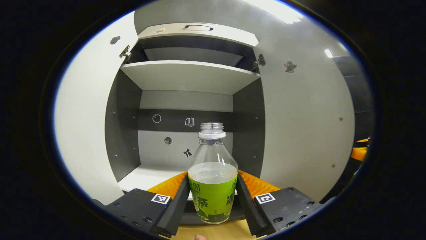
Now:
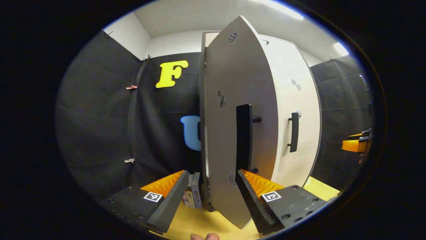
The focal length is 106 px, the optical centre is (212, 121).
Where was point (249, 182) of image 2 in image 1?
on the gripper
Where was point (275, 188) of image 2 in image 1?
on the gripper
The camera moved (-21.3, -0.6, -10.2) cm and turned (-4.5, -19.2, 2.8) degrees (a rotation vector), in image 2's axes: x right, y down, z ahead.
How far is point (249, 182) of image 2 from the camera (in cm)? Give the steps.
Match in image 1: it moves with the camera, so can't triangulate
Estimated depth: about 10.1 cm
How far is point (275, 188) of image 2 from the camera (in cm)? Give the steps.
Match in image 1: it moves with the camera, so can't triangulate
Estimated depth: about 7.6 cm
